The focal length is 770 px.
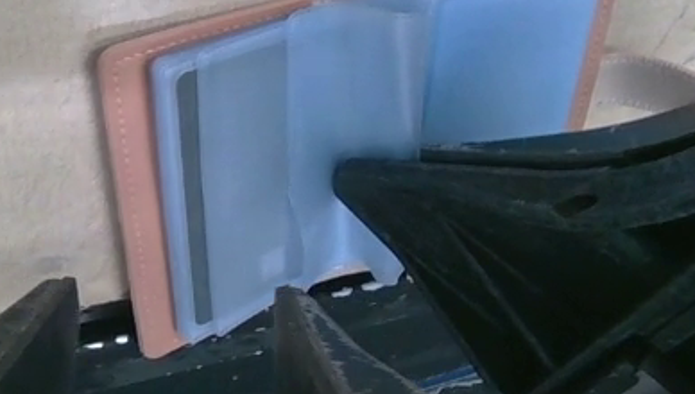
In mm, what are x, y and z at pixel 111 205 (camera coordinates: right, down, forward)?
(-64, 2, 202)

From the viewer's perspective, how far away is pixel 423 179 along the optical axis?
8.22 inches

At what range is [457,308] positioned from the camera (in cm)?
21.7

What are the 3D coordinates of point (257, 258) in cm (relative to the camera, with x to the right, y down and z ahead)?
(-2.8, 1.8, 23.0)

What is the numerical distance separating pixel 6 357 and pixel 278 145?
4.91 inches

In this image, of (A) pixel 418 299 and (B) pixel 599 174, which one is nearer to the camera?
(B) pixel 599 174

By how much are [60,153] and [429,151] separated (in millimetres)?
99

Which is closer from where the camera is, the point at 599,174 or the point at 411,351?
the point at 599,174

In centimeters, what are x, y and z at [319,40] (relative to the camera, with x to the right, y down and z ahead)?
(-0.8, -4.1, 20.1)

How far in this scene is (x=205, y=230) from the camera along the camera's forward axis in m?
0.211

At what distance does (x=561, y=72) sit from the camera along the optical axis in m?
0.257

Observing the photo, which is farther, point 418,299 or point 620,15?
point 418,299

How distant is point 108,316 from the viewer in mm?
223

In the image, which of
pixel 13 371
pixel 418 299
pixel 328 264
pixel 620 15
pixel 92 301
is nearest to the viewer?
pixel 13 371

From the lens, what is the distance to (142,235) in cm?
20.3

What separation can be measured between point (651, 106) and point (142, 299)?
18.3 centimetres

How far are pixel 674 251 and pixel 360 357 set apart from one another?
3.40 inches

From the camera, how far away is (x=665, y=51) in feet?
0.966

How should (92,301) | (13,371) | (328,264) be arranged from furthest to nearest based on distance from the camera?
(328,264), (92,301), (13,371)

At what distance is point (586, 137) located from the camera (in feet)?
0.650

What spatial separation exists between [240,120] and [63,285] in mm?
76

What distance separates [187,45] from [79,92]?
0.028 m

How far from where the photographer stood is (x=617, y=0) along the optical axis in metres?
0.265
